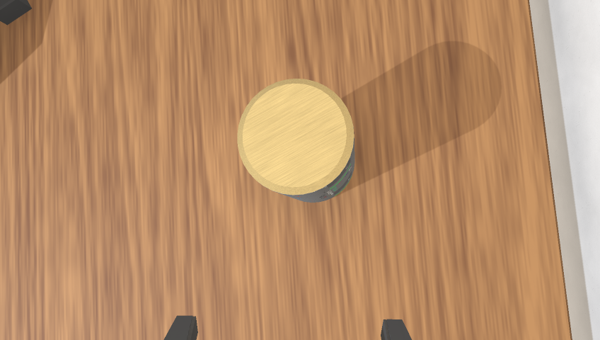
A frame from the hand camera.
What distance separates pixel (499, 292) from the can at (298, 140)?
a. 21cm
b. 6cm
c. 39cm
d. 11cm
=> a
Could you check if pixel (518, 112) is closer to the camera than 58cm?
a. No
b. Yes
=> b
Tell me if the can at (298, 140) is farther away than pixel (107, 128).
a. No
b. Yes
=> a
Tell me which of pixel (287, 133) and pixel (345, 322) is more distant from the lens.
a. pixel (345, 322)
b. pixel (287, 133)
=> a
Looking at this photo, what's the depth of pixel (217, 298)?
a. 22cm
b. 38cm
c. 118cm
d. 67cm
=> b
